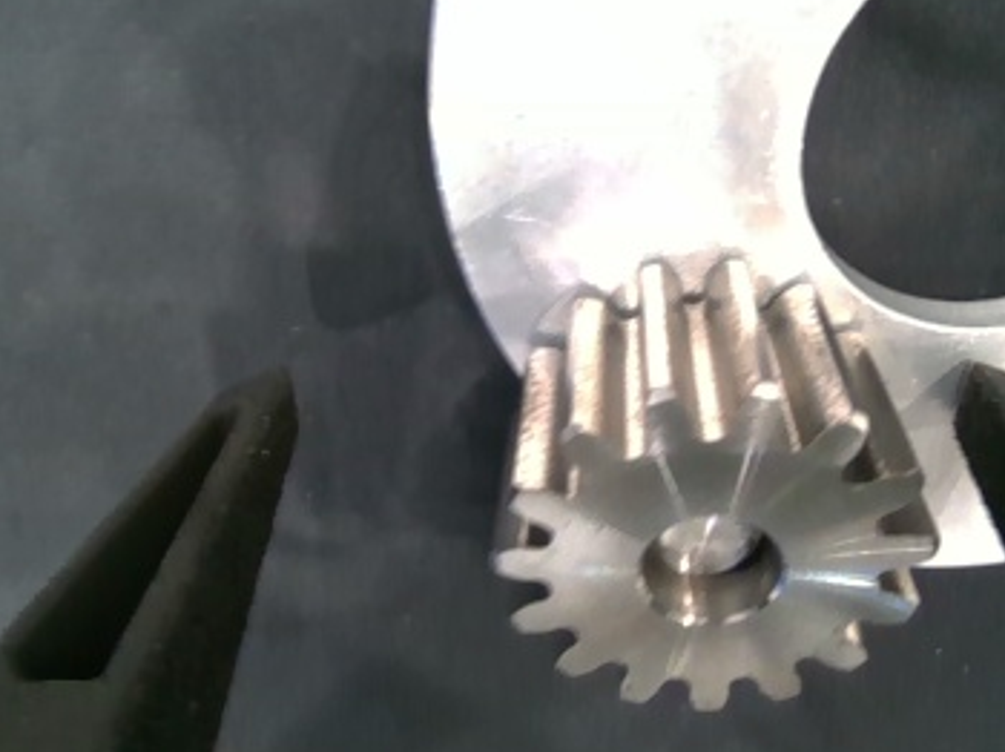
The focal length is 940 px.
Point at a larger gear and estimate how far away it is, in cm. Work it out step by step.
Pixel: (768, 477)
Opposite edges: (516, 453), (928, 516)
Span in the image = √((928 - 516)² + (516 - 453)²) = 417 px
Real span ≈ 4.6 cm
Depth = focal length · real span / span in the image = 940 · 4.6 / 417 = 10.4 cm
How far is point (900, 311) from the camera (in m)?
0.121
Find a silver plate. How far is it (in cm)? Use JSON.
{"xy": [633, 33], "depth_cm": 10.4}
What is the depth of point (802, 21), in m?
0.103
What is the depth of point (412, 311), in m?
0.135
